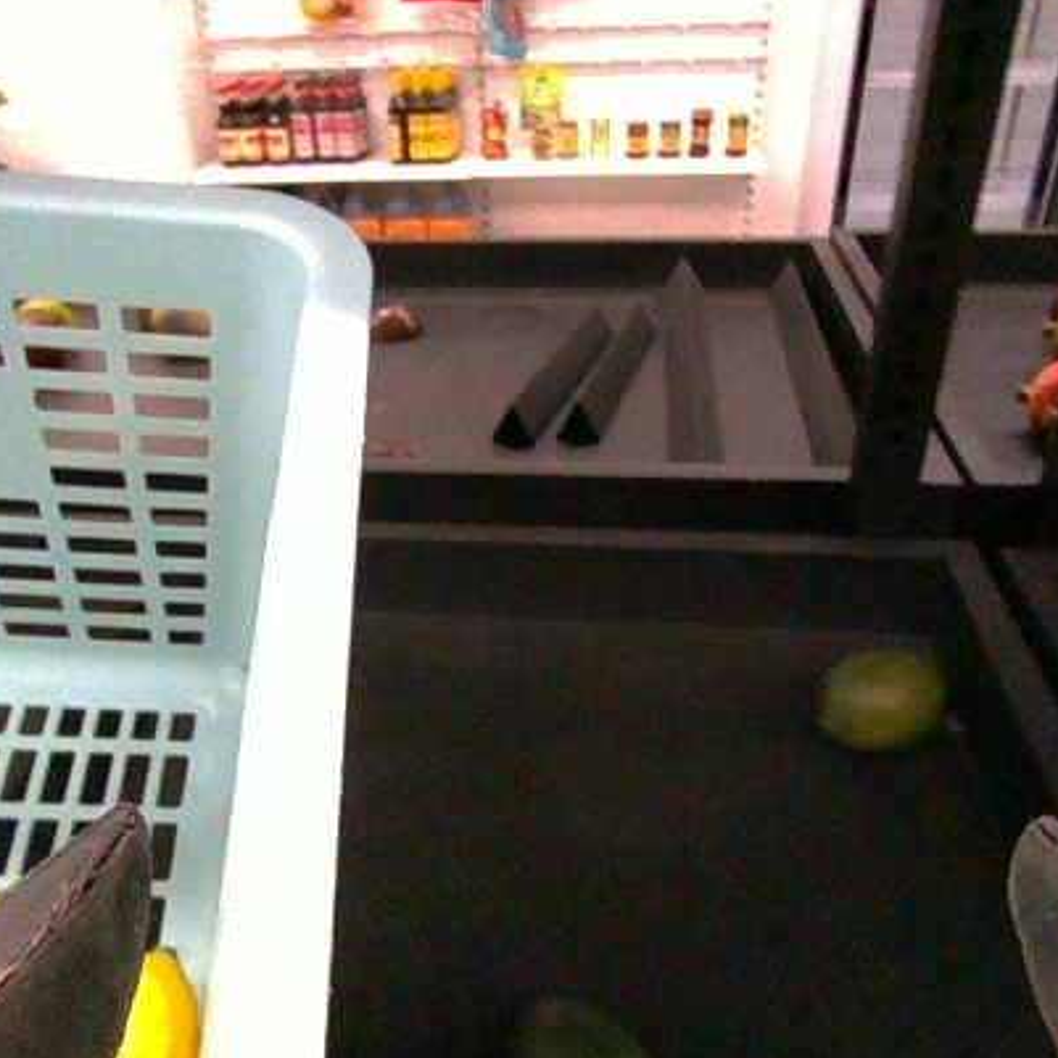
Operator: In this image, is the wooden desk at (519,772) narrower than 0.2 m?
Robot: No wooden desk in this image
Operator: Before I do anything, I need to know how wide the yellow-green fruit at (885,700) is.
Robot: 0.084 m
